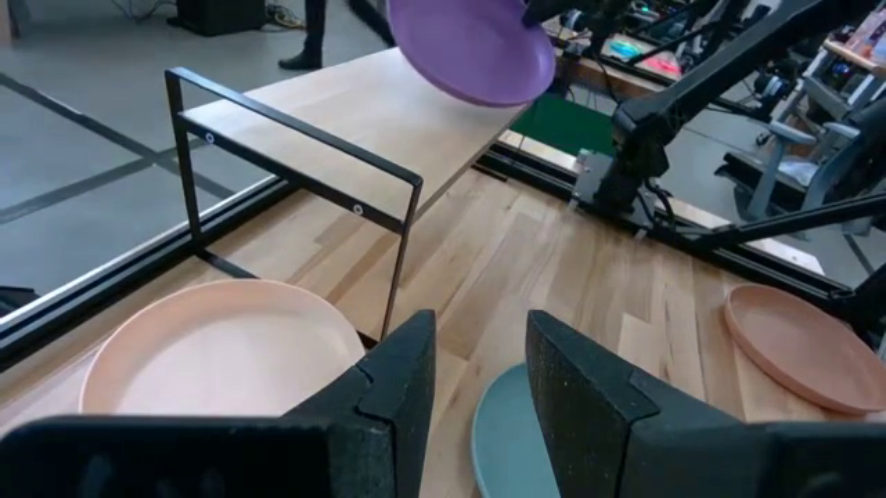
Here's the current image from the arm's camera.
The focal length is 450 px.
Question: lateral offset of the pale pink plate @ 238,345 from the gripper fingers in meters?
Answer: left by 0.179

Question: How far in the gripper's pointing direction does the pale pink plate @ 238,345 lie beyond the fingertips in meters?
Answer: 0.218

